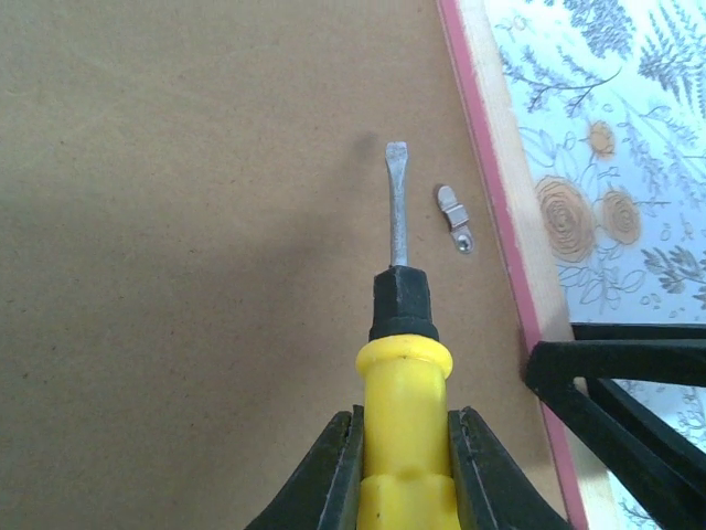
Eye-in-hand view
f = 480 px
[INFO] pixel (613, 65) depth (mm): 238
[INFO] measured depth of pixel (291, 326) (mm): 130
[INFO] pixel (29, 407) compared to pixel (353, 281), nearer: pixel (29, 407)
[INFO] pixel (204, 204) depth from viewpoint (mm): 127
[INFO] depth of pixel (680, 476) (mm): 125
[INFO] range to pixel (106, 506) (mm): 108
